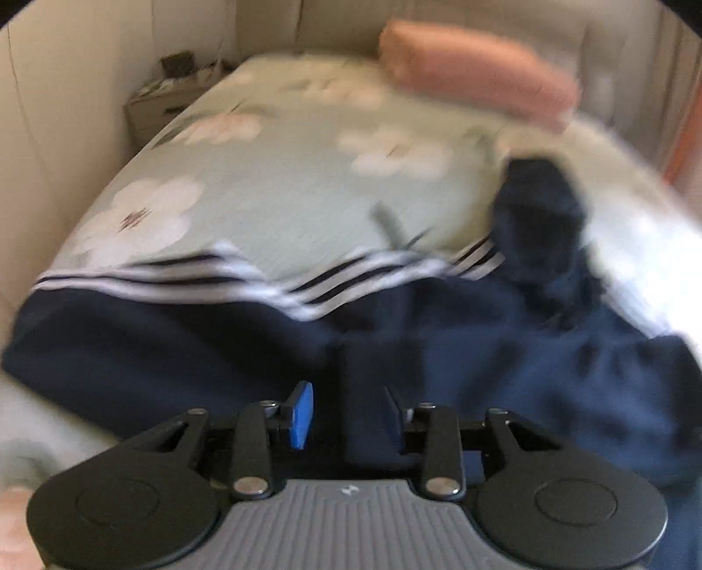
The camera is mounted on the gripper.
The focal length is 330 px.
### Point to the nightstand, then give the depth in centimeters.
(162, 102), 103.3cm

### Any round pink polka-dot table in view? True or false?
False.

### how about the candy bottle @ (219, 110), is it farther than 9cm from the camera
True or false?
No candy bottle in view.

### Give me the range from the camera to the navy hoodie @ (184, 350).
22.3cm.

